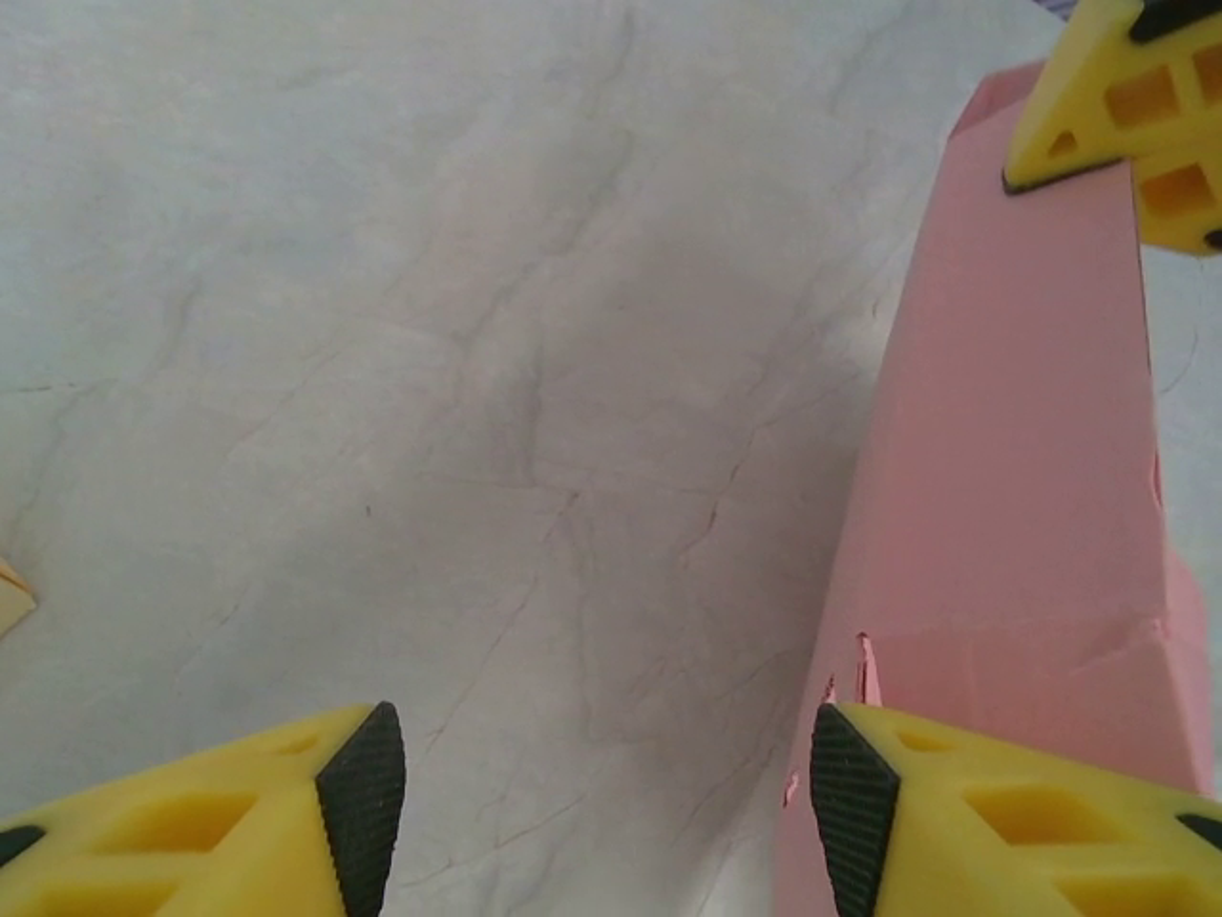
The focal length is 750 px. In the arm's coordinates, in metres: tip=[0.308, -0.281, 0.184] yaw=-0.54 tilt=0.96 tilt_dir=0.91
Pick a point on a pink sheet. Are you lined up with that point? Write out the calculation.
Pink sheet: pixel (1012, 518)
Where the gripper would land if it went straight down: (520, 815)
Gap right in the picture ≈ 0.052 m
Gap up in the picture ≈ 0.026 m
Picture right, in the arm's axes = (cos(yaw), sin(yaw)) = (cos(-0.54), sin(-0.54)) = (0.858, -0.514)
Picture up, in the arm's axes = (-sin(yaw), cos(yaw)) = (0.514, 0.858)
Move = gap right * picture right + gap up * picture up = 0.052 * (0.858, -0.514) + 0.026 * (0.514, 0.858) = (0.058, -0.004) m
Goal = tip + move = (0.308, -0.281) + (0.058, -0.004) = (0.366, -0.285) m
Distance to move = sqrt(0.058^2 + (-0.004)^2) = 0.058 m
Lined up (within 0.02 m)? 0.058 >= 0.02, so no
